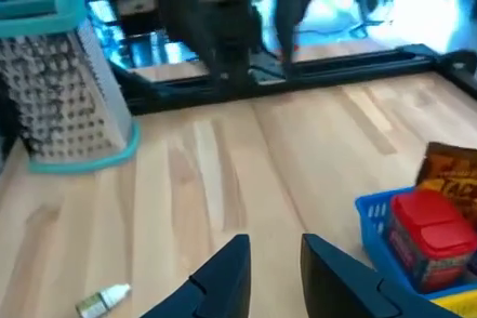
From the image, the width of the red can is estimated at 58 millimetres.
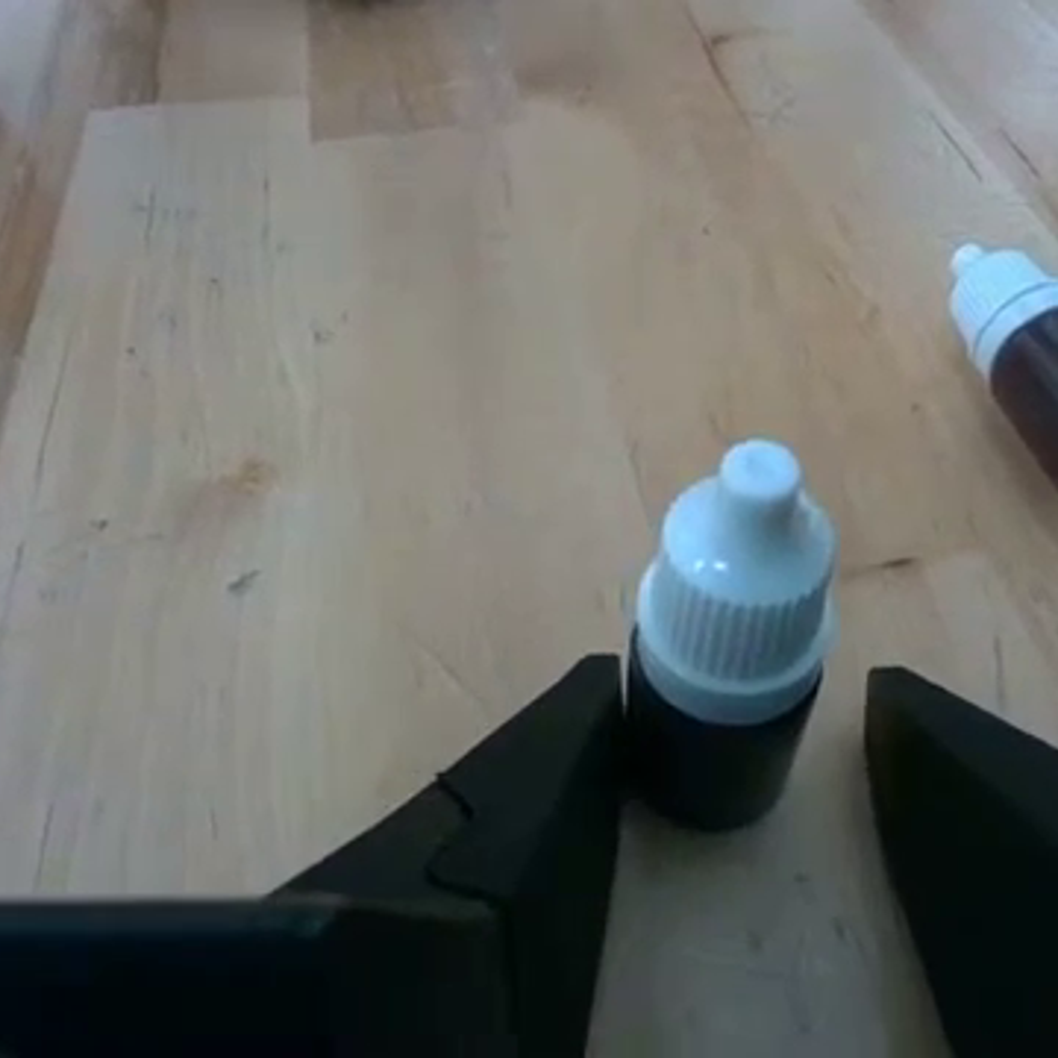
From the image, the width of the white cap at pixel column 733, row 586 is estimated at 16 millimetres.
